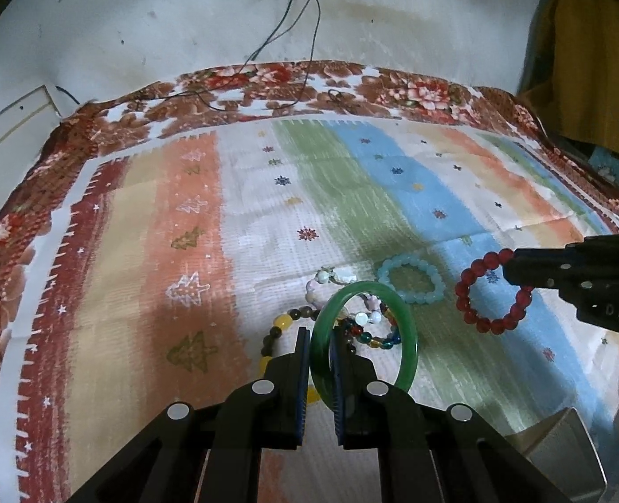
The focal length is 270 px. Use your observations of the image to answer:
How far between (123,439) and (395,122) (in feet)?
2.501

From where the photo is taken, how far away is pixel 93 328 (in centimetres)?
19.6

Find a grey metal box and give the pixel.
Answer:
[567, 447]

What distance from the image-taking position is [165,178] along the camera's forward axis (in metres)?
0.376

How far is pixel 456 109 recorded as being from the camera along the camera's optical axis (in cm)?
78.2

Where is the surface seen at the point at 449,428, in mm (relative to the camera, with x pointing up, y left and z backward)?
(-48, -38, -56)

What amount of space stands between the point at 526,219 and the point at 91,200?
29.19 inches

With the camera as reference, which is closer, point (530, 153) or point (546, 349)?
point (546, 349)

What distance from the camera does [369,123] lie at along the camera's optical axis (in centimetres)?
57.5

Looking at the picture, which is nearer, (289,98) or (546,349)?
(546,349)

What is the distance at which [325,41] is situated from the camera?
76.4 cm

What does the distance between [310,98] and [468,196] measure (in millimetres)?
522

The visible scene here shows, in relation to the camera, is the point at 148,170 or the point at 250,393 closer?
the point at 250,393

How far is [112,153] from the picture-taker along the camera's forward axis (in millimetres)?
460

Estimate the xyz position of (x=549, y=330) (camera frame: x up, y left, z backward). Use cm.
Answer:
(-8.6, -27.7, -21.3)

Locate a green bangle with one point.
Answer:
[405, 323]

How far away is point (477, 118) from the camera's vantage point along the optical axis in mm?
788

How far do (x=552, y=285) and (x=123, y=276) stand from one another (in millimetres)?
369

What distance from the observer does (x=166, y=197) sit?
0.341 m
